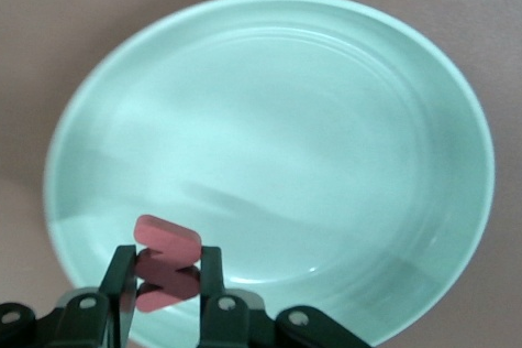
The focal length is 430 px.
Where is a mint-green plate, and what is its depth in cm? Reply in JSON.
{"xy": [295, 127], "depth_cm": 19.9}
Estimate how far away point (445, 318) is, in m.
0.248
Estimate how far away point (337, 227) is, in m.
0.219
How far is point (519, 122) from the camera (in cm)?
20.2
